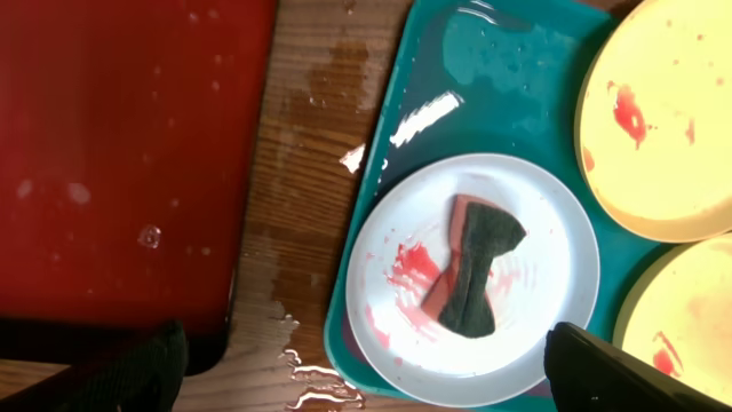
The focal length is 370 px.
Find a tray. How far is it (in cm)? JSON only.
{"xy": [482, 97], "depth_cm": 26.4}
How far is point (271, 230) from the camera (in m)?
0.26
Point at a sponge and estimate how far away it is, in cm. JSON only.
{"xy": [486, 230], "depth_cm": 25.9}
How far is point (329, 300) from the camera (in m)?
0.27
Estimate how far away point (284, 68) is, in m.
0.25
